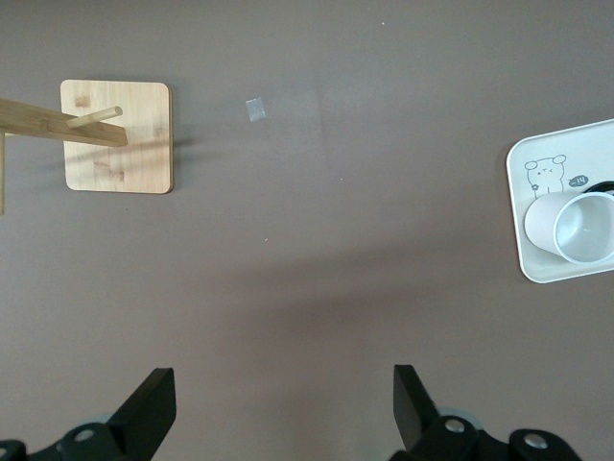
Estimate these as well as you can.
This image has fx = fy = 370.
How far is the surface at (279, 202) away from the tray seen at (537, 164)? (in inches) Round it. Just the number.

15

Give the depth of the cup seen at (572, 226) relative to the camera. (in inches) Round it. Just the number.

21

Distance of the rack seen at (115, 134) from the lens? (in inches) Round it. Just the number.

21

is the tray seen at (537, 164) further away than 40 in from cam

No.

Find the depth of the surface at (435, 32). (in inches) Round it. Just the number.

20

How far does the camera sit from the surface at (279, 202)? (in inches) Round it. Just the number.

22

